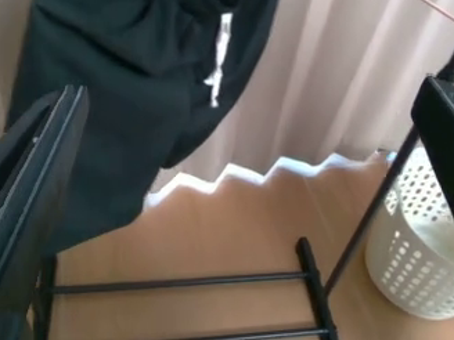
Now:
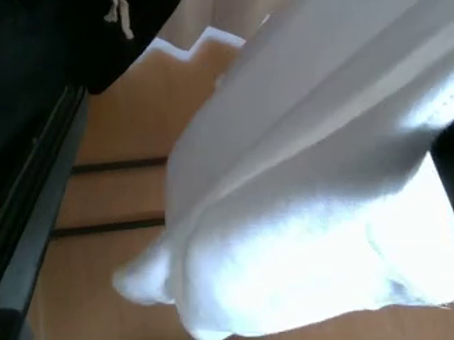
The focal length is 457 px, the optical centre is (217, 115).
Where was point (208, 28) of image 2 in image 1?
[229, 165]
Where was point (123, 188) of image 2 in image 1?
[154, 305]
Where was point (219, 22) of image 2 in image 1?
[243, 157]
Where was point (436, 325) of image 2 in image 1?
out of view
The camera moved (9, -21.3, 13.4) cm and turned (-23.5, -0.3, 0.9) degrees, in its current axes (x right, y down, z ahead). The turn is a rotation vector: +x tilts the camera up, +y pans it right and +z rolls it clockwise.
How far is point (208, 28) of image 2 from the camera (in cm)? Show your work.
Same point in image 1: (229, 165)
Lens distortion: small
Without the rotation = (229, 165) rotated by (23.5, 0.3, -0.9) degrees = (231, -27)
Shift in y = -27 − 28 = -55 px
Pixels from centre = -27 − 115 = -142 px
Depth = (focal length × move down − pixels from centre × move ahead) / shift = (457 × (-21.3) − (-142) × 13.4) / (-55) = (-9734.1 − (-1902.8)) / (-55) = -7831.3 / (-55) = 142.4 cm
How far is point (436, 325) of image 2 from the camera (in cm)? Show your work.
Same point in image 1: out of view, so can't triangulate
Depth by eye ≈ 114.2 cm
